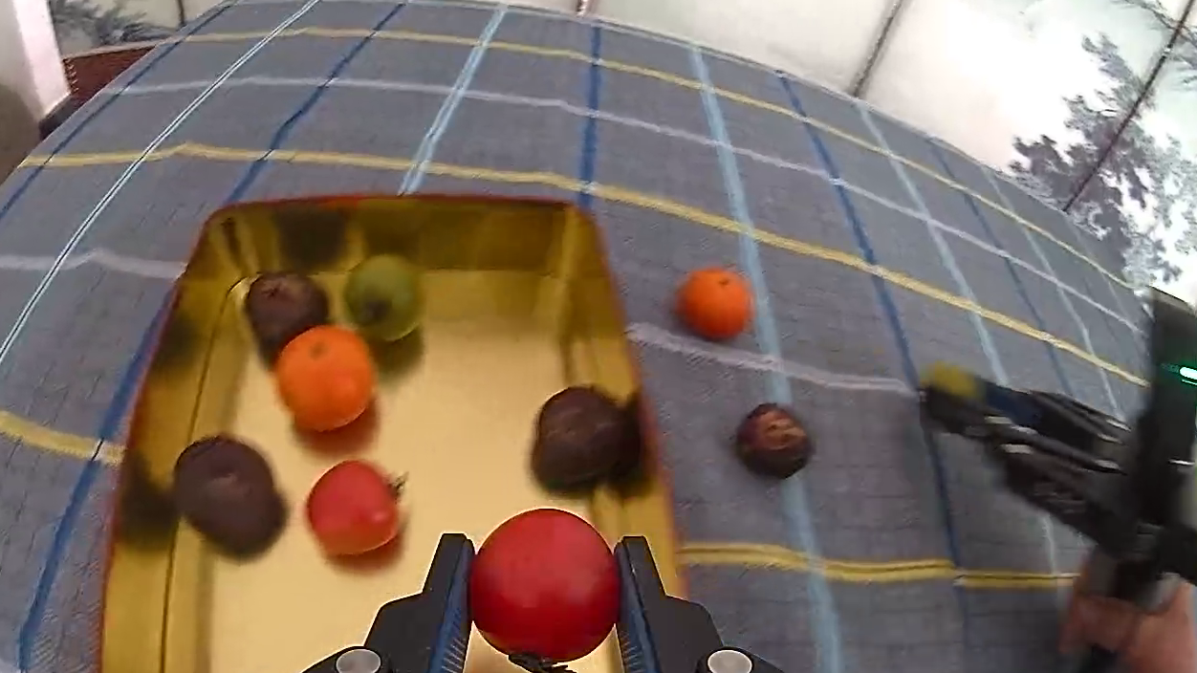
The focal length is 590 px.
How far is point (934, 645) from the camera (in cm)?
20.4
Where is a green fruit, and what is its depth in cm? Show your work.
Pixel: (385, 301)
Edge pixels: (383, 254), (383, 340)
Apparent size = 340 - 254 = 86 px
Physical size ≈ 3.6 cm
Depth = focal length × physical size / apparent size = 590 × 3.6 / 86 = 24.7 cm
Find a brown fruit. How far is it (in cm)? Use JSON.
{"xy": [773, 444], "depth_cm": 23.7}
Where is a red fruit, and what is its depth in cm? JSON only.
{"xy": [545, 590], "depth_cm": 10.1}
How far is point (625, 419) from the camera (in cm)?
21.6
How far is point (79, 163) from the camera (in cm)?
30.7
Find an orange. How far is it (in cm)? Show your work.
Pixel: (322, 370)
Edge pixels: (304, 332), (350, 423)
Apparent size = √((350 - 304)² + (423 - 332)²) = 102 px
Physical size ≈ 3.9 cm
Depth = focal length × physical size / apparent size = 590 × 3.9 / 102 = 22.6 cm
